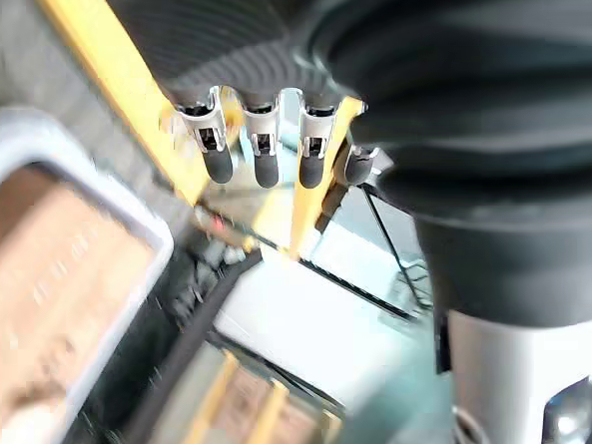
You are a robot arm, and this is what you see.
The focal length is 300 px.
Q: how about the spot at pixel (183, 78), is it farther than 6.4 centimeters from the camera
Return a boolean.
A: true
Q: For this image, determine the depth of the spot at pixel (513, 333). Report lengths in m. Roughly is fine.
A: 0.05 meters
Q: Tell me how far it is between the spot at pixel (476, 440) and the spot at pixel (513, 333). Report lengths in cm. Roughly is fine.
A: 3 centimeters
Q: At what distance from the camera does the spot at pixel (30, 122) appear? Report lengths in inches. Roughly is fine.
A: 11 inches
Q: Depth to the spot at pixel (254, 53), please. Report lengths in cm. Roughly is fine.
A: 7 centimeters
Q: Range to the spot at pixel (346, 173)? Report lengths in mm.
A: 159 millimeters
